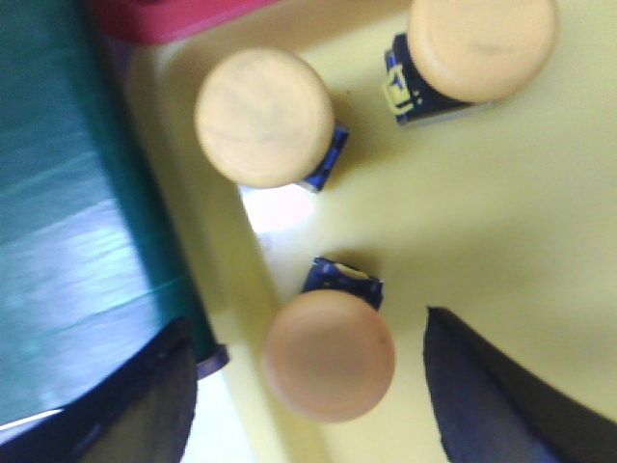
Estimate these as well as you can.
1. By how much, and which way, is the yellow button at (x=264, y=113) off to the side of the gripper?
About 13 millimetres to the left, I think.
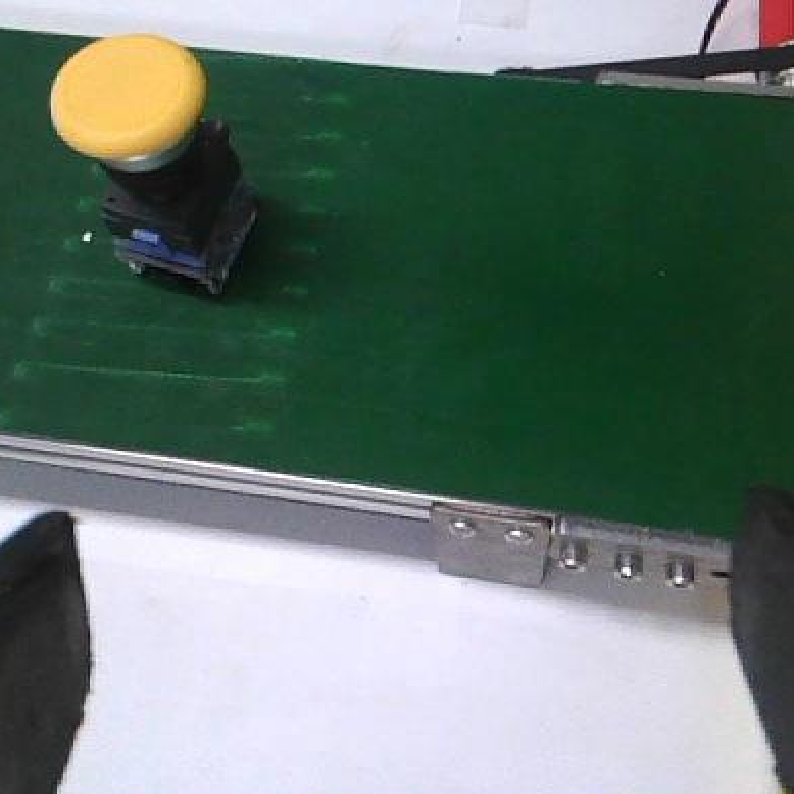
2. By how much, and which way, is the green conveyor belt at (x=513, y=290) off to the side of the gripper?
About 32 millimetres to the right, I think.
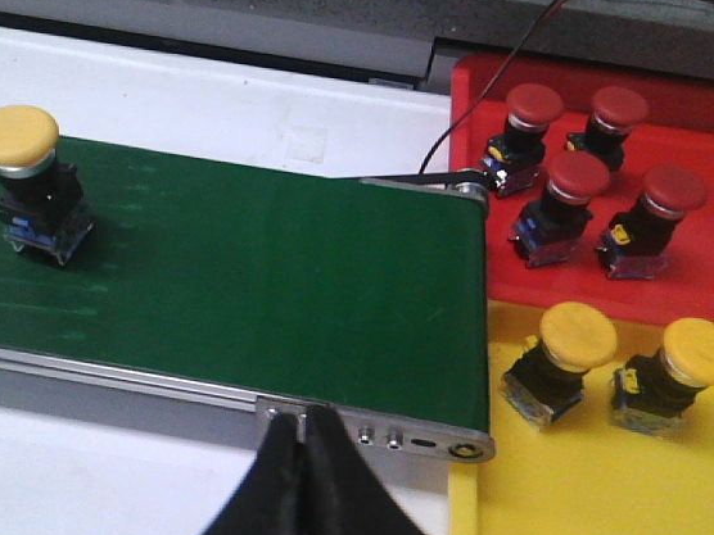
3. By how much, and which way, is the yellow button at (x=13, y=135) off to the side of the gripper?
About 131 millimetres to the left, I think.
